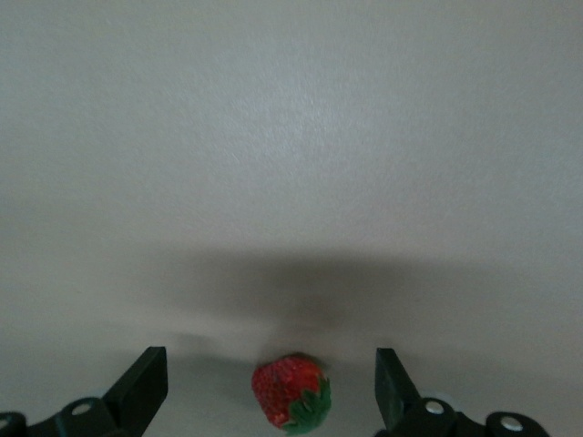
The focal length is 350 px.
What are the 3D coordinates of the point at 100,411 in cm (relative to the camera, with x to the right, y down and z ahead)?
(-5.7, 5.5, 10.2)

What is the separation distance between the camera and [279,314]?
171 millimetres

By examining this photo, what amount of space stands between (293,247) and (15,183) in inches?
5.58

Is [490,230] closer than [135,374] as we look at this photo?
No

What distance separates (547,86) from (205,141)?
15.8 cm

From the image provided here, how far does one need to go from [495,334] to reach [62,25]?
0.254 m

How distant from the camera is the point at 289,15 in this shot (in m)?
0.162

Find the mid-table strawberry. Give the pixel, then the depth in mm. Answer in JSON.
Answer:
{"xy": [292, 393], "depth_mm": 152}

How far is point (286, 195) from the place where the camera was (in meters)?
0.167

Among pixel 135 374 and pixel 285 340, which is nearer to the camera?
pixel 135 374

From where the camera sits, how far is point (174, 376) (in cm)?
17.6

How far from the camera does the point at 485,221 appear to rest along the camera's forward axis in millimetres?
163

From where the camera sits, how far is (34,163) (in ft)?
0.567

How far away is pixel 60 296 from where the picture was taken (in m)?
0.176

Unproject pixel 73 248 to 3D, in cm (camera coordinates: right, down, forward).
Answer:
(-11.0, 1.3, 17.4)

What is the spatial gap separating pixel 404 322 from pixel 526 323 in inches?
2.25

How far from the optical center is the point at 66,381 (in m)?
0.179
